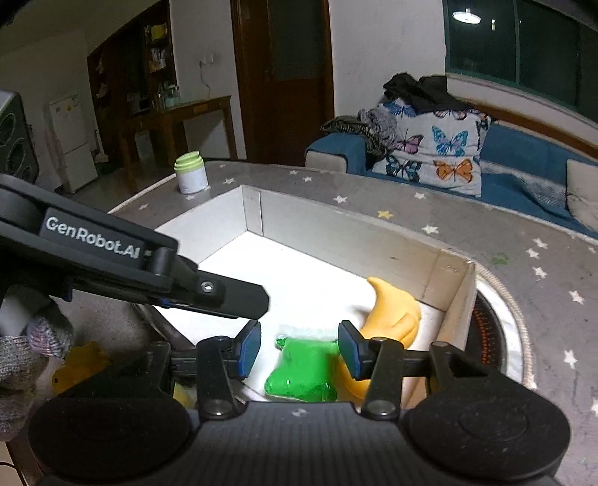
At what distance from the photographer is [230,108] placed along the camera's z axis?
218.9cm

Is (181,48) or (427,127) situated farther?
(181,48)

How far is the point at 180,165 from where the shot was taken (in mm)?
497

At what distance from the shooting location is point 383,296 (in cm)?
21.2

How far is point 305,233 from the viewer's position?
31.4 cm

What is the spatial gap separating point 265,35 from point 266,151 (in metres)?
1.138

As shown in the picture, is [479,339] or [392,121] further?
[392,121]

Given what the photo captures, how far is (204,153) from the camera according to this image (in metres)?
2.640

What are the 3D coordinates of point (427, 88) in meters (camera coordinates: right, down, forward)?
(0.735, -0.962, 1.237)

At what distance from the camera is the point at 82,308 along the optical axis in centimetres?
27.6

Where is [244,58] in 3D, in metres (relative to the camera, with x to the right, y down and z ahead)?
(-0.444, -1.652, 1.844)

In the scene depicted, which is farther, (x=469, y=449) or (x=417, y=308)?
(x=417, y=308)

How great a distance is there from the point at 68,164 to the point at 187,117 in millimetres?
2591

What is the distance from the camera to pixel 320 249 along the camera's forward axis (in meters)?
0.312

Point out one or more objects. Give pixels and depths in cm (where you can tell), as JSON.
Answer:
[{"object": "yellow toy", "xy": [392, 314], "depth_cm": 19.3}, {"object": "white box", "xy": [456, 299]}]

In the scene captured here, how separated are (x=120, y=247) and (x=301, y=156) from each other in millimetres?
2453

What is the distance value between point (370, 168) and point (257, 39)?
1.602 m

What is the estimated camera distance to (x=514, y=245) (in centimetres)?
32.8
